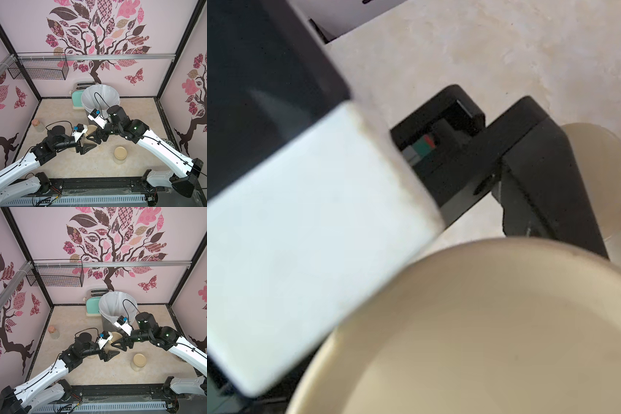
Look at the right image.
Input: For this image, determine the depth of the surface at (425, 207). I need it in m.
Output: 0.065 metres
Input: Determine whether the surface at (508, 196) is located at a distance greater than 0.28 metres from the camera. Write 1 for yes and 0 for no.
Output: 0
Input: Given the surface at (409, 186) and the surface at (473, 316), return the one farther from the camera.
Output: the surface at (473, 316)
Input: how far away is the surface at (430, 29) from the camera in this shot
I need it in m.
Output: 0.612 metres
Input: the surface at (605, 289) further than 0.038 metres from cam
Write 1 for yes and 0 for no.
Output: 1
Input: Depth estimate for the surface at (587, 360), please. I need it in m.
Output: 0.080 metres
